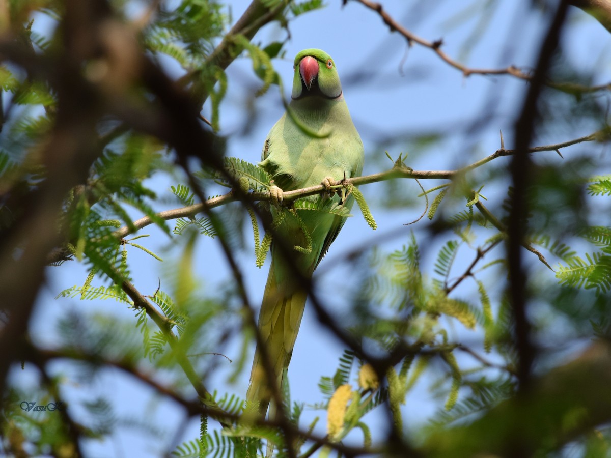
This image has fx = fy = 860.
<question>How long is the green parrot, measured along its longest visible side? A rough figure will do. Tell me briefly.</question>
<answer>About 444 mm, I think.</answer>
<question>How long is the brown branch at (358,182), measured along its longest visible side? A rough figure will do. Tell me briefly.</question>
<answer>About 467 mm, I think.</answer>
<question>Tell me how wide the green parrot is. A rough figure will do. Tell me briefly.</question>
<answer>The green parrot: about 95 mm.</answer>
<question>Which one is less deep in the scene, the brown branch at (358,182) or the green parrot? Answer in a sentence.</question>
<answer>Pretty sure it's the brown branch.</answer>
